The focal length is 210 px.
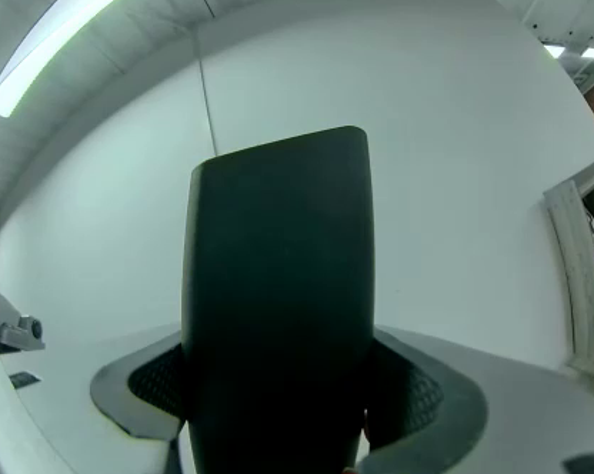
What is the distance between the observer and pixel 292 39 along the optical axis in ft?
2.494

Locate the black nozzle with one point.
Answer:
(277, 260)

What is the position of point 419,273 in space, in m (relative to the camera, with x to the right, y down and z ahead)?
(0.358, 0.112, 0.594)

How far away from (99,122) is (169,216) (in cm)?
96.9

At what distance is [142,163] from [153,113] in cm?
28.1

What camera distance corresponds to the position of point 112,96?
0.922m

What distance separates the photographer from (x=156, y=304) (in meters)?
0.696

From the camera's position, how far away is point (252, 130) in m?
0.721

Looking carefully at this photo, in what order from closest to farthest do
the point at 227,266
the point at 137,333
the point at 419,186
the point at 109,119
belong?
the point at 227,266
the point at 419,186
the point at 137,333
the point at 109,119

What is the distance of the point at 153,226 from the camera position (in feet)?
2.422

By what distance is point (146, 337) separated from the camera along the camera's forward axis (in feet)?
2.251

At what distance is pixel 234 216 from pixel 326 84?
2.841 ft

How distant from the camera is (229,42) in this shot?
816 millimetres

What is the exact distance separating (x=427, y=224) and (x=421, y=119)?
380mm

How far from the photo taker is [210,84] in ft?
2.579

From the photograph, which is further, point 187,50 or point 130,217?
point 187,50

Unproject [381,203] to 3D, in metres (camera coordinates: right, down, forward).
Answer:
(0.260, -0.099, 0.632)

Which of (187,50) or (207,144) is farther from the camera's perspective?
(187,50)
